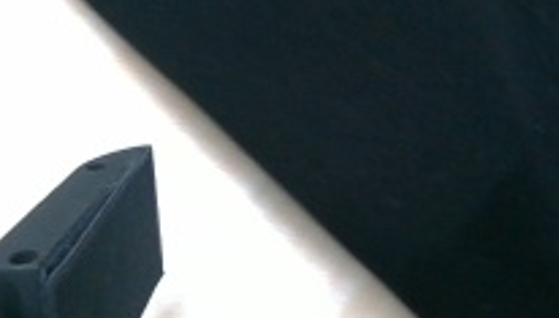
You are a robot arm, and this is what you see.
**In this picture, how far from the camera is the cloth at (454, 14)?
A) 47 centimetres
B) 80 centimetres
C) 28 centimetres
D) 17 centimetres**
D

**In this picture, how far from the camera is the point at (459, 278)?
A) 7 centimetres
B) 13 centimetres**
B

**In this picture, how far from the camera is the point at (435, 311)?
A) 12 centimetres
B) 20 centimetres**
A

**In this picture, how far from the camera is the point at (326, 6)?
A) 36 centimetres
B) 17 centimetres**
B

